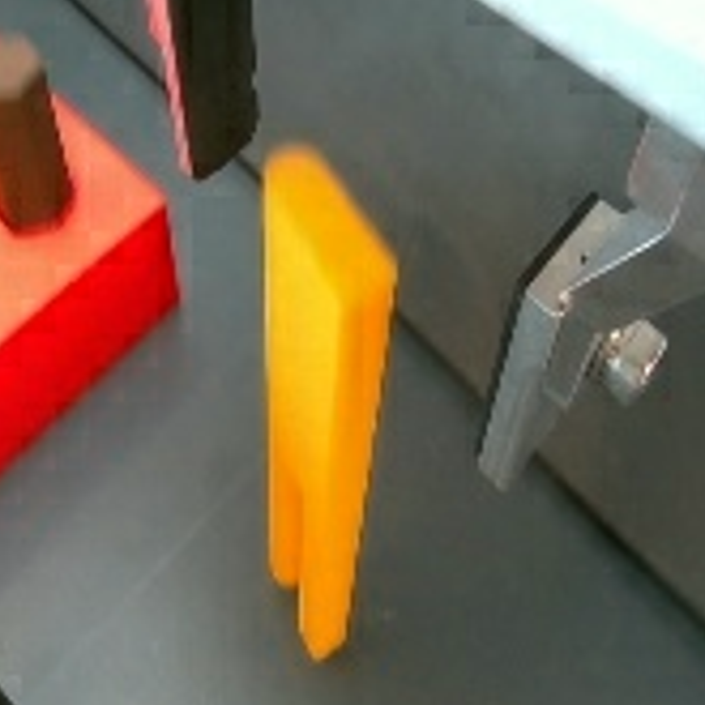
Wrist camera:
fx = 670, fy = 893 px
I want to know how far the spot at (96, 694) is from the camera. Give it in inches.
It's roughly 9.4 inches from the lens.
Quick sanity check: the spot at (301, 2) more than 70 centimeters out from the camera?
no
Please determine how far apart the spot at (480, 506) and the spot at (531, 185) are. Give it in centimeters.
Close to 10.9 centimeters.
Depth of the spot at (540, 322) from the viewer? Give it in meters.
Estimated at 0.117 meters.
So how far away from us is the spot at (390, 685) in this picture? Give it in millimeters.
It's 251 millimeters away.
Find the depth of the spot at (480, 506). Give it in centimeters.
I'd say 29.2 centimeters.
